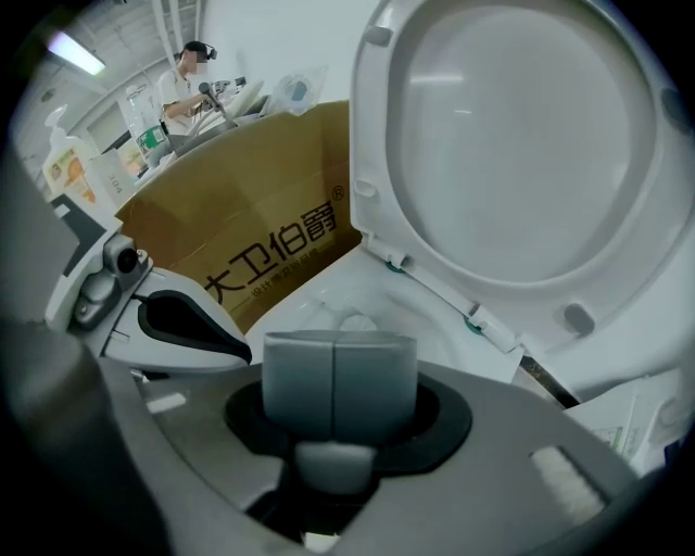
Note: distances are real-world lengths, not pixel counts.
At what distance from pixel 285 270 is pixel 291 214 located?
135mm

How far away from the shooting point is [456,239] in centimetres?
17.3

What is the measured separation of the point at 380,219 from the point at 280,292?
304mm

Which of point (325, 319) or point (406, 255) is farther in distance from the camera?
point (325, 319)

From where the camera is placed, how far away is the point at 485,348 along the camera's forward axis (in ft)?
0.613

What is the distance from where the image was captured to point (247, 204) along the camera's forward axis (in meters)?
0.243

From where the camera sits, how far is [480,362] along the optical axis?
0.179 meters

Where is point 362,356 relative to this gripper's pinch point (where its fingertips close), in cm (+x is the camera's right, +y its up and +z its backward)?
(1.1, 2.5, 5.4)

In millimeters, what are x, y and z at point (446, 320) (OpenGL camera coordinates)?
(147, -71, -226)

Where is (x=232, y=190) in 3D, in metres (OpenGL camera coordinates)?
(-0.189, 0.134, -0.212)

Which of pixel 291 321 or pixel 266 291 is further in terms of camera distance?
pixel 266 291

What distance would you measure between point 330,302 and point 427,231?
22.0cm

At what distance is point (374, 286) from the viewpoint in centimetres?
29.4

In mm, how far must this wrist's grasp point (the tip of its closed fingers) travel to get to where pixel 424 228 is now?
179

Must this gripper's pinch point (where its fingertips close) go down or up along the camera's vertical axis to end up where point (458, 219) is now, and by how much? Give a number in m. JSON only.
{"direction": "up", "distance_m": 0.115}

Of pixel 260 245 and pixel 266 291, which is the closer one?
pixel 260 245

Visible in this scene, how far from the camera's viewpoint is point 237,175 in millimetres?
202

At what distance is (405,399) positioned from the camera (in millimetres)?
50

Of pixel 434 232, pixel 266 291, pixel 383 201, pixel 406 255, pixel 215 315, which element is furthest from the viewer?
pixel 266 291

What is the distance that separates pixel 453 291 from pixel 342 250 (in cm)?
31.0

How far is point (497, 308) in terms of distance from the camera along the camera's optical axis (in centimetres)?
16.0

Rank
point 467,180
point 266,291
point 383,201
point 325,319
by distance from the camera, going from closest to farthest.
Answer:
point 467,180
point 383,201
point 325,319
point 266,291

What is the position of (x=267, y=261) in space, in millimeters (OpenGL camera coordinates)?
(-179, 29, -330)

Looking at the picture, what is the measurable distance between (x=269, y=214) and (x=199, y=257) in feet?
0.498

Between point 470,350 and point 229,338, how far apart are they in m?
0.286

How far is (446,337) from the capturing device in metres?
0.221

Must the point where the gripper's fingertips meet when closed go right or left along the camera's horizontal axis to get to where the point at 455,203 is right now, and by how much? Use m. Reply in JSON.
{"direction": "right", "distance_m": 0.122}
